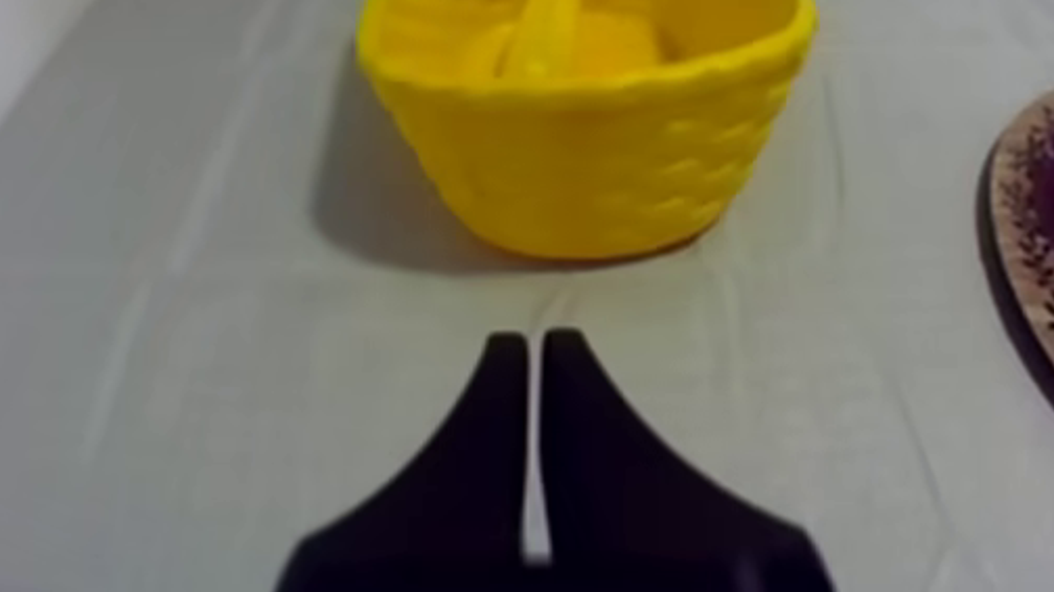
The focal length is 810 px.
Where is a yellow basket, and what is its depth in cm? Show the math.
Position in the image: (588, 164)
Edge pixels: (358, 55), (804, 55)
Apparent size = 804 - 358 = 446 px
Real size ≈ 17.5 cm
Distance = focal length × real size / apparent size = 810 × 17.5 / 446 = 31.8 cm
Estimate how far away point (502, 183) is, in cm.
32.6
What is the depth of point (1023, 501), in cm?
25.7
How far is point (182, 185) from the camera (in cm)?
44.2
